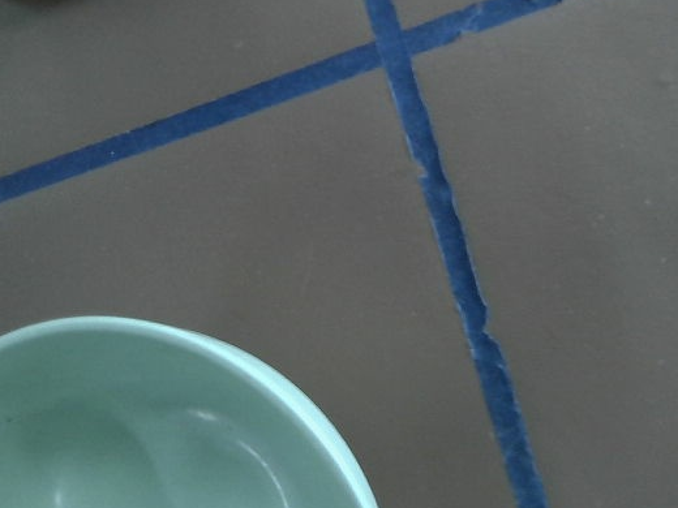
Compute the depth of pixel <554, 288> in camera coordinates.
7.9 inches
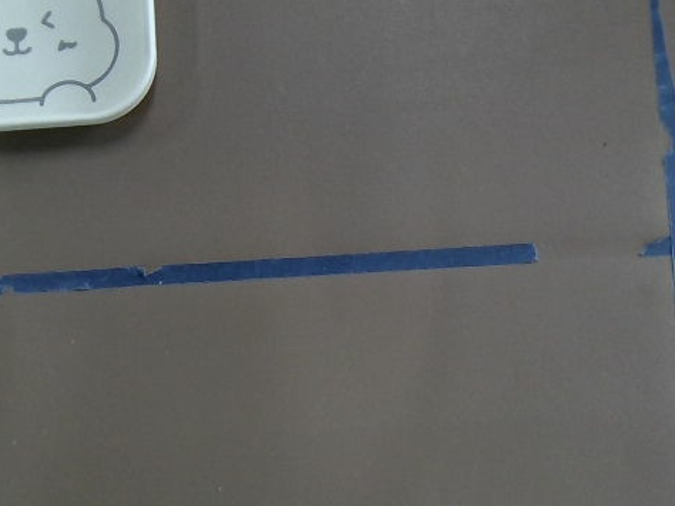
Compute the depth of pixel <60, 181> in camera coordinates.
13.2 inches
